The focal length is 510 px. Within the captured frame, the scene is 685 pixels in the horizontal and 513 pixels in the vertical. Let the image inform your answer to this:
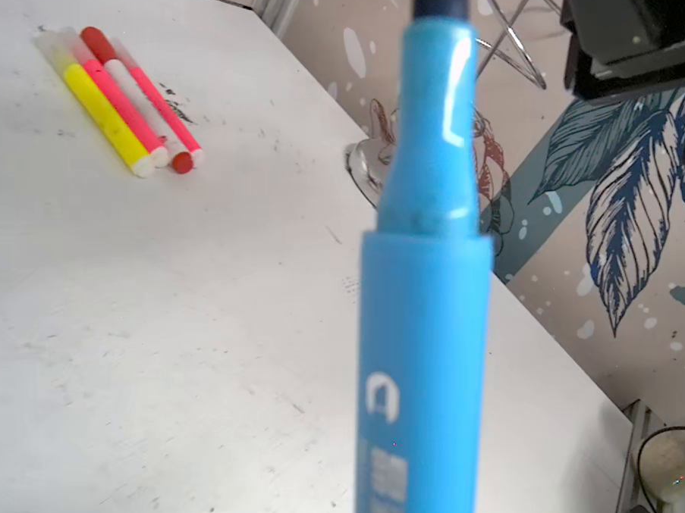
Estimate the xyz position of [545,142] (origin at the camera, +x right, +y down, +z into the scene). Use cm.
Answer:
(25.0, -12.8, 61.8)

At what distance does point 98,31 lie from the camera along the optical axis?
0.458 meters

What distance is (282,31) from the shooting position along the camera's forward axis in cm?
81.8

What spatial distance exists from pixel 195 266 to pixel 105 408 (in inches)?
4.64

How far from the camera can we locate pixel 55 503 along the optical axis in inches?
8.29

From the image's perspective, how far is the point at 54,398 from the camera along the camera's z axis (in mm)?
241

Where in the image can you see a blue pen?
[424,385]

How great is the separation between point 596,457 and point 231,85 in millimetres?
505

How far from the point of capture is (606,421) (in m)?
0.508

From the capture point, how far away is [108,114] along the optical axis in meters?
0.393

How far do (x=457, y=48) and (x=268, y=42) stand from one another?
704 millimetres

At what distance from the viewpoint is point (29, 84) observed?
0.390 metres

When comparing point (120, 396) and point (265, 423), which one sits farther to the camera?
point (265, 423)

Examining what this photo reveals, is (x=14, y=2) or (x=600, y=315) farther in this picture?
(x=600, y=315)

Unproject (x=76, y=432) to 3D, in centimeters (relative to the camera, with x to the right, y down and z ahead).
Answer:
(-11.6, 7.4, 23.5)

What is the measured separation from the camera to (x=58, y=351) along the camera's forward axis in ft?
0.849

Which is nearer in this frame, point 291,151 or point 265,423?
point 265,423

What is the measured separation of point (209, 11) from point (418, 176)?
686mm
